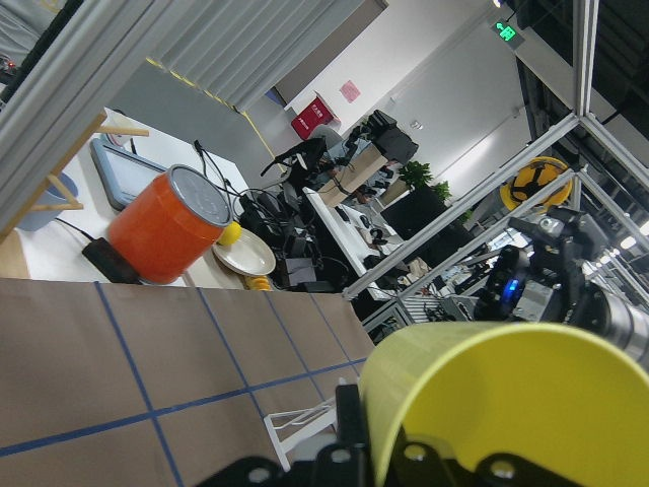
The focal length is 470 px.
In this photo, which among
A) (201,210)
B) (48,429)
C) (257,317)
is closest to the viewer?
(48,429)

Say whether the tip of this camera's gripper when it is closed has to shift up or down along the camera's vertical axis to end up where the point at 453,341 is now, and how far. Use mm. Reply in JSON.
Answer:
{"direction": "up", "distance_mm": 29}

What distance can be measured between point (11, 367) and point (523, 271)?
0.61 m

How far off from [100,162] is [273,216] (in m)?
0.53

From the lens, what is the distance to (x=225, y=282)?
121.3cm

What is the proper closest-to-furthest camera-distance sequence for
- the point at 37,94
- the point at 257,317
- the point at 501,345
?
the point at 501,345, the point at 37,94, the point at 257,317

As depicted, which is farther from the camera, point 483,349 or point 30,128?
point 30,128

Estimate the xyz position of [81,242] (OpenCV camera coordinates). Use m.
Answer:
(-0.478, -0.004, 0.915)

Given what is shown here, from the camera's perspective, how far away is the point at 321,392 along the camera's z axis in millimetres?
1111

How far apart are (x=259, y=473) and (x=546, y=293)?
33.6 cm

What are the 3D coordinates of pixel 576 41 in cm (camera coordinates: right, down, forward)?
(51.8, -42.5, 97.6)

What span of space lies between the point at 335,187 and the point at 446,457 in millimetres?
2403

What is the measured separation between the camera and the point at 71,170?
102.8 cm

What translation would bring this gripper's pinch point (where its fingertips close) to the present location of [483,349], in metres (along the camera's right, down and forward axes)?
(0.050, -0.016, 0.028)

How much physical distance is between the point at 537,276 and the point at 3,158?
0.51 meters

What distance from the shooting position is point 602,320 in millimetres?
383

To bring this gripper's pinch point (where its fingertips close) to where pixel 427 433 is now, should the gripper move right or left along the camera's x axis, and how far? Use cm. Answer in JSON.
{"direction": "right", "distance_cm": 3.0}

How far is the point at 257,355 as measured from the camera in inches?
39.29

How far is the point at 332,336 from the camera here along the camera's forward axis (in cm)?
135.1

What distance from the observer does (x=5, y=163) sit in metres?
0.47

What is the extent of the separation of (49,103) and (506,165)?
125.2cm

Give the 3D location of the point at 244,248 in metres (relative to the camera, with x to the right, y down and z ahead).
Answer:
(-0.236, 0.008, 1.349)

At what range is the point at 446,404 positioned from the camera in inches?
8.03

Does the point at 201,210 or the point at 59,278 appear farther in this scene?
the point at 201,210

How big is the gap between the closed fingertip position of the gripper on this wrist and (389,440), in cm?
4.5

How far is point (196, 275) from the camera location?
44.52 inches

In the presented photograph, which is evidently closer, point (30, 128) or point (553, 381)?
point (553, 381)
